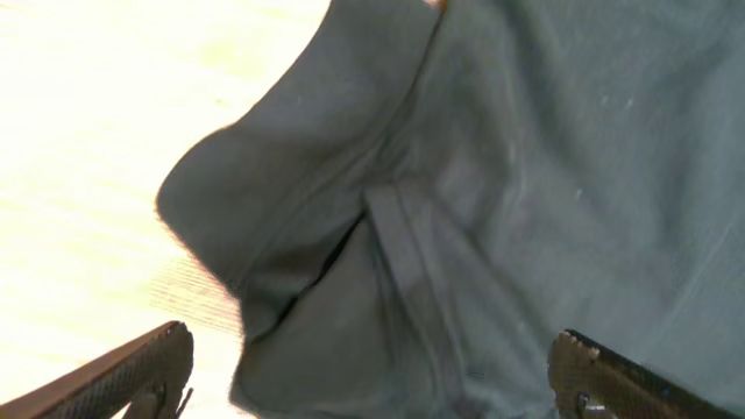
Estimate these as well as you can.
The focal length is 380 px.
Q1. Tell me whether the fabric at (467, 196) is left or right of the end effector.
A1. Right.

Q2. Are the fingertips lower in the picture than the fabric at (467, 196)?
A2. Yes.

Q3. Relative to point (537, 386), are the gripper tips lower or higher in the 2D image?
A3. Higher.

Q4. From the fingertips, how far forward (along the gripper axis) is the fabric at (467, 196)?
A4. 0.118 m.

